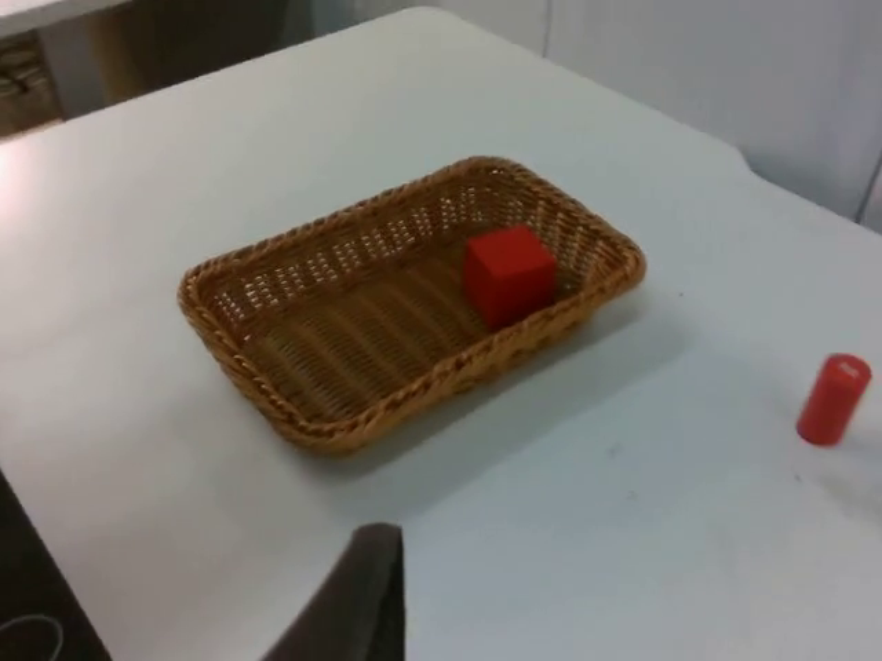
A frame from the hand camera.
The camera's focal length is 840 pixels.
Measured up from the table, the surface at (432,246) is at 1.9 cm.
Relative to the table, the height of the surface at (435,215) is 3.9 cm.
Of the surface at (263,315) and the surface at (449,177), the surface at (263,315) is lower.
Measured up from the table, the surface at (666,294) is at 0.0 cm.
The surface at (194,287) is 6.6 cm above the table.
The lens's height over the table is 42.5 cm.
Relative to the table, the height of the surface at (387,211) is 5.8 cm.
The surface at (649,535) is 0.0 cm above the table.
